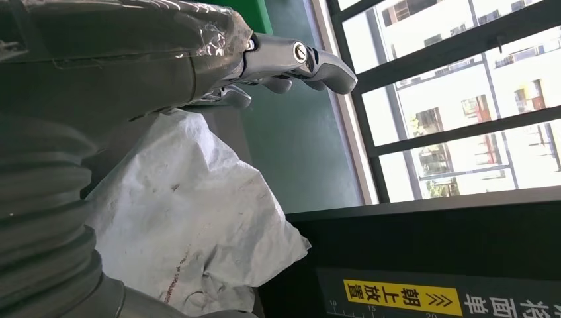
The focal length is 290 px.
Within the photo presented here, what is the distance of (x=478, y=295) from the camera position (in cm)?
18.4

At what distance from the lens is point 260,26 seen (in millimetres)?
304

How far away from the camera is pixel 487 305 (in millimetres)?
182

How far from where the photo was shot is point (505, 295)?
0.175 metres

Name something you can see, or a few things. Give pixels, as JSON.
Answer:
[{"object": "parcel", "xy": [192, 218]}]

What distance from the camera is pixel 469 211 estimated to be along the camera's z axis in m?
0.180

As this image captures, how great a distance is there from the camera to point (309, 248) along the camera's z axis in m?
0.258
